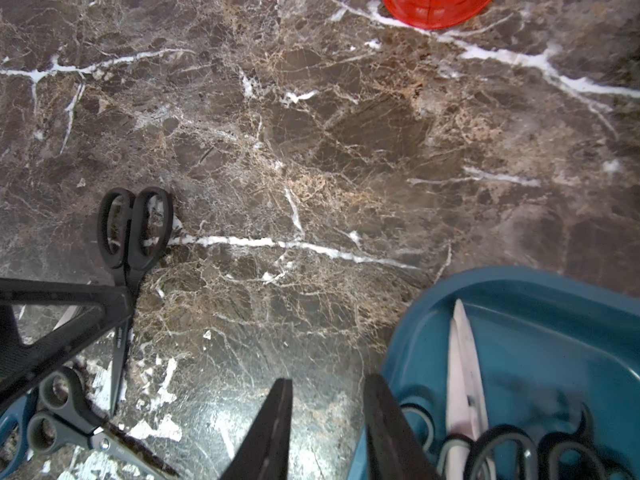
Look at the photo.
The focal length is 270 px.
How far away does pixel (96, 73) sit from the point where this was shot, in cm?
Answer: 27.7 centimetres
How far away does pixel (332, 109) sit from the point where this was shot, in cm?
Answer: 21.4 centimetres
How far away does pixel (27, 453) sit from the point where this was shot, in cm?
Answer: 23.0 centimetres
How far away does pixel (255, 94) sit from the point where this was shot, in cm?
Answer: 23.1 centimetres
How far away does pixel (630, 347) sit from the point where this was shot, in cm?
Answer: 13.9 centimetres
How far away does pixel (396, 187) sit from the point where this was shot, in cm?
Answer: 19.4 centimetres
